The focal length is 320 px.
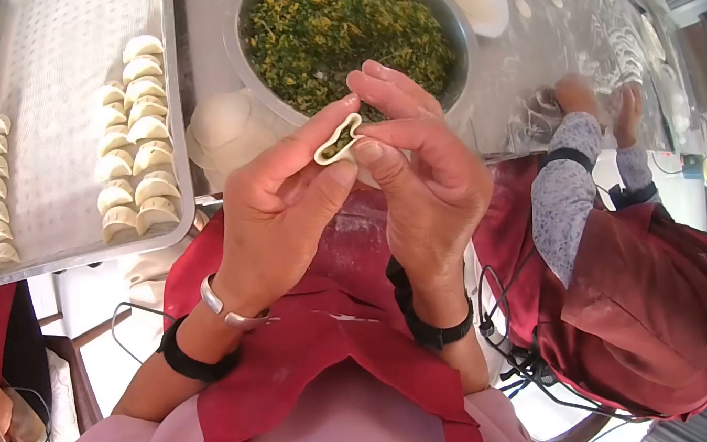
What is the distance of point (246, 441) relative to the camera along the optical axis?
159 millimetres

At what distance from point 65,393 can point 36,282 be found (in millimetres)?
745

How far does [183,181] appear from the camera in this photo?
0.971 feet

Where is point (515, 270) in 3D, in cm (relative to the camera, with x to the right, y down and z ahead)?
(27.0, 7.4, 47.7)

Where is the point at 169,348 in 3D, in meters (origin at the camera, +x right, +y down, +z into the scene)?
(-0.137, 0.097, 0.202)

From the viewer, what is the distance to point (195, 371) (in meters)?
0.208

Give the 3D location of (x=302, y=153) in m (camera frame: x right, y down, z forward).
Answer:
(-0.028, -0.038, 0.174)

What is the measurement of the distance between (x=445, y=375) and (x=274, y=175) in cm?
20.5

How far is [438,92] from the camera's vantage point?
1.180 feet

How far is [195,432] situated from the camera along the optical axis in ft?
0.563

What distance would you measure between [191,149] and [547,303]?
518 millimetres

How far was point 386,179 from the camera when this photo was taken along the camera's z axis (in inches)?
7.37

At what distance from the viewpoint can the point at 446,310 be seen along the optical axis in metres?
0.231

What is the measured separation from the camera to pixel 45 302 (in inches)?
30.55

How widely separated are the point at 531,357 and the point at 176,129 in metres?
0.639

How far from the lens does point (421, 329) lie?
0.868ft
